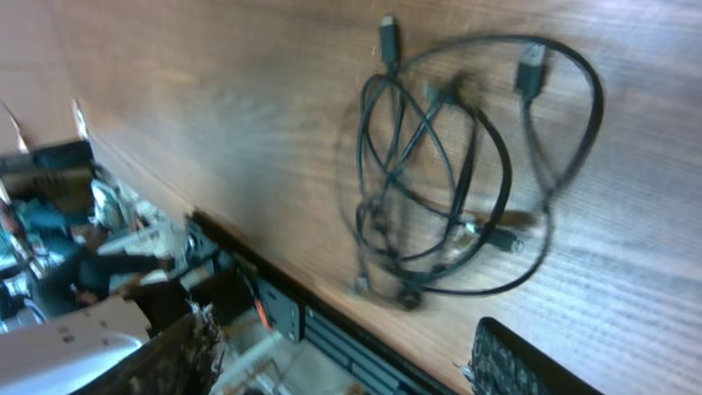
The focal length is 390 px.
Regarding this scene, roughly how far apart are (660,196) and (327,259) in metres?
0.29

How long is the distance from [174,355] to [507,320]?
0.893ft

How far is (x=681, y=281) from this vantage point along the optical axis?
8.26 inches

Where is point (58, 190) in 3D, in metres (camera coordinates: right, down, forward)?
(-2.419, -0.060, 3.167)

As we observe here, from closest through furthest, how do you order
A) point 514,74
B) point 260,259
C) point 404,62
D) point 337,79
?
point 514,74 → point 404,62 → point 337,79 → point 260,259

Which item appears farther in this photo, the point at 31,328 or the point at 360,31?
the point at 31,328

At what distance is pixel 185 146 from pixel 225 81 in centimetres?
15.5

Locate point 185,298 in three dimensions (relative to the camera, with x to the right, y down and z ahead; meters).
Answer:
(-0.175, 0.107, 0.408)

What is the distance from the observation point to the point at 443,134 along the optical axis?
0.886ft

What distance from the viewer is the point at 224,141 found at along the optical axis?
457 mm

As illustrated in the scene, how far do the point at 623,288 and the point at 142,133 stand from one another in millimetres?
637

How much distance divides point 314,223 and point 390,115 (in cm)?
15.5

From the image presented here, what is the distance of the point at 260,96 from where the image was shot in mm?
384

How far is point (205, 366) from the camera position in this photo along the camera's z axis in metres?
0.08

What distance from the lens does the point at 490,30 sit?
227 millimetres

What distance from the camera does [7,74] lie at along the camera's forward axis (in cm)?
66.9

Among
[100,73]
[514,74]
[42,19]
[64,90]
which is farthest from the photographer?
[64,90]

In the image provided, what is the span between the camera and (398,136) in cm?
29.5

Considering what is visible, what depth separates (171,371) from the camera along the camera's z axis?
6.9cm

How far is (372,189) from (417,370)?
0.18m

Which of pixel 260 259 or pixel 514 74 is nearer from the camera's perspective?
pixel 514 74

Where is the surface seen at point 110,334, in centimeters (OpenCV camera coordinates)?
(-21.1, 12.0, 33.7)
